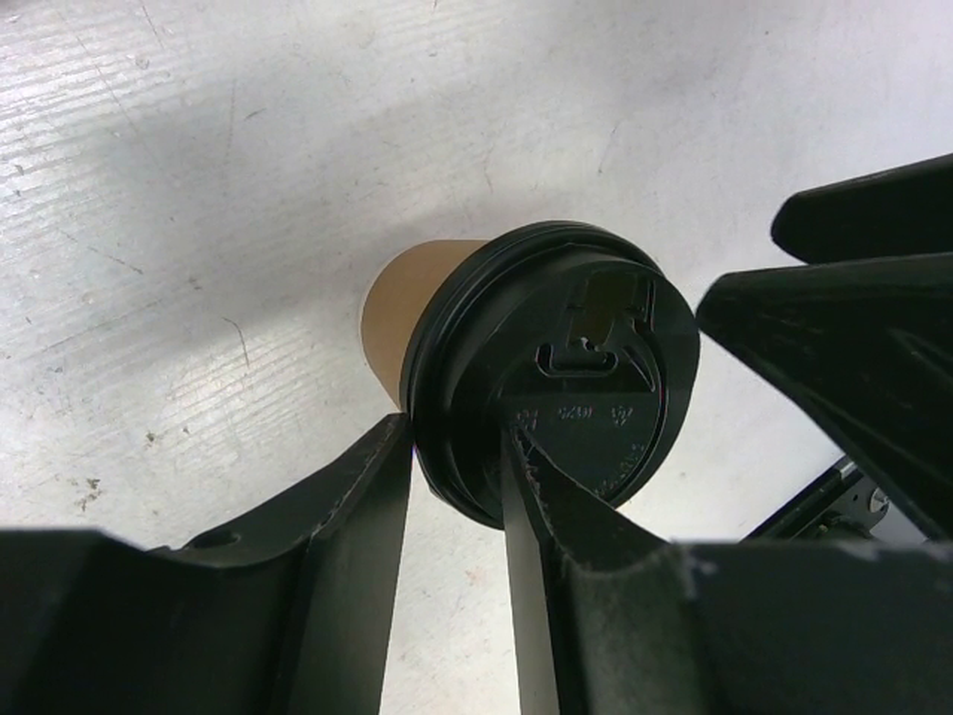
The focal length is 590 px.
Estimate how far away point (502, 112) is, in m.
0.232
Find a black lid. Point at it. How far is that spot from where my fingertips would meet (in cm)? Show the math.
Where the fingertips would meet: at (453, 431), depth ≈ 14.9 cm
Black lid: at (557, 334), depth ≈ 14.8 cm
Forward = object depth - fingertip depth = 14.8 - 14.9 = -0.1 cm
Right of the fingertips ≈ 2.6 cm
Down from the fingertips ≈ -2.5 cm
Total distance = √(forward² + right² + down²) = √((-0.1)² + 2.6² + (-2.5)²) = 3.6 cm
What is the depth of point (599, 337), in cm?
15.4
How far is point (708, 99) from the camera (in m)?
0.280
